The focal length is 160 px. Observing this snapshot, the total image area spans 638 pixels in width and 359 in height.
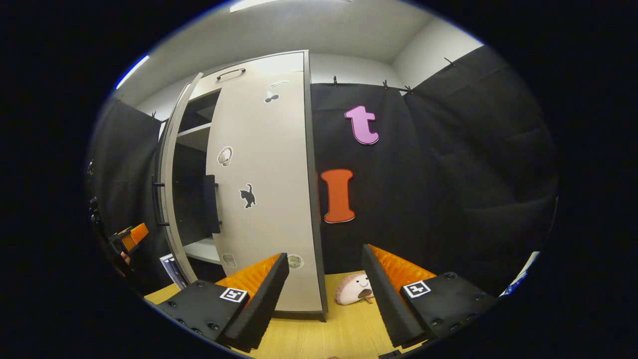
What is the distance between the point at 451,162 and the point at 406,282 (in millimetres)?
861

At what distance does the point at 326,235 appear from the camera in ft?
2.673

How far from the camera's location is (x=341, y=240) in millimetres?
820

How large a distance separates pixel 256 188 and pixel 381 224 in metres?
0.742

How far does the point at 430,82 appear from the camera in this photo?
61.7 centimetres

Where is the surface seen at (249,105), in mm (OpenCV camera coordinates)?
(-171, -214, 318)

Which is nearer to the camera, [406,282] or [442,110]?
[406,282]

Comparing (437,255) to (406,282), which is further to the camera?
(437,255)

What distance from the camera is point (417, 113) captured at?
0.811 m

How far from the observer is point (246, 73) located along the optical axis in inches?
13.24

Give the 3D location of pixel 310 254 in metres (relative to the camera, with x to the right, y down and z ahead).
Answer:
(-0.020, 0.167, 0.304)

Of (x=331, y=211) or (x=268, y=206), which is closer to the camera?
(x=268, y=206)

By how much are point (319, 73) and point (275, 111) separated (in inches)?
39.12

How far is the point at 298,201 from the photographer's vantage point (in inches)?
12.17

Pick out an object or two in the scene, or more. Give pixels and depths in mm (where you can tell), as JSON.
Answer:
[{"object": "plush toy", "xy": [354, 289], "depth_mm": 562}, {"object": "cabinet", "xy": [259, 62]}]

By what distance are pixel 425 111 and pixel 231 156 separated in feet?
3.457

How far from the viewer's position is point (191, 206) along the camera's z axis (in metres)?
0.508

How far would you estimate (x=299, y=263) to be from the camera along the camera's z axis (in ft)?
0.992
